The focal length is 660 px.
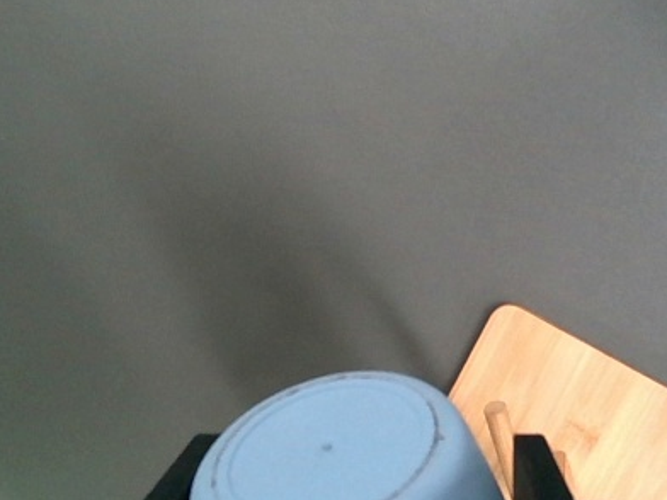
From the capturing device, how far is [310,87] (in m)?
0.45

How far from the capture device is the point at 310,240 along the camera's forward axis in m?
0.46

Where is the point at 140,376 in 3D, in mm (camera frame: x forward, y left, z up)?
(498, 140, -92)

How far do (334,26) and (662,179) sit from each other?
0.24 metres

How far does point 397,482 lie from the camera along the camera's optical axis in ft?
0.38

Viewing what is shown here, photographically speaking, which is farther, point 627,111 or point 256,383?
point 256,383

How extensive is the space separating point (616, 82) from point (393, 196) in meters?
0.16

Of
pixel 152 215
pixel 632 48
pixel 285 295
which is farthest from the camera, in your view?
pixel 152 215

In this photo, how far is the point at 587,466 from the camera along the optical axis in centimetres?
39.0

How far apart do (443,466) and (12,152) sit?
0.50 m

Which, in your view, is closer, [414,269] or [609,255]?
[609,255]

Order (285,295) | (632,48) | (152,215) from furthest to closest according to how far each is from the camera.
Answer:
(152,215) > (285,295) > (632,48)

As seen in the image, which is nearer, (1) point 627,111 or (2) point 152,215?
(1) point 627,111

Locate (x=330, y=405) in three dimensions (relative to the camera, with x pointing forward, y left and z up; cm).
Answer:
(13.8, 0.0, -3.2)

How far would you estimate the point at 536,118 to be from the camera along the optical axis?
407 mm

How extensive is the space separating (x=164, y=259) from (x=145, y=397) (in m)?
0.10

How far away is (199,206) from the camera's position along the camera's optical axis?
0.48m

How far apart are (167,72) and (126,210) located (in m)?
0.10

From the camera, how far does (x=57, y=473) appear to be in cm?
52.2

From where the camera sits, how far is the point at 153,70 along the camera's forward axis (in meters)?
0.49

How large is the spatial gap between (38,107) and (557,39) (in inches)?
15.18

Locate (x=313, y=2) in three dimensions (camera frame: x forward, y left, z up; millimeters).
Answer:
(452, 13, 170)

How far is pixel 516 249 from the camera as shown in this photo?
41.3cm
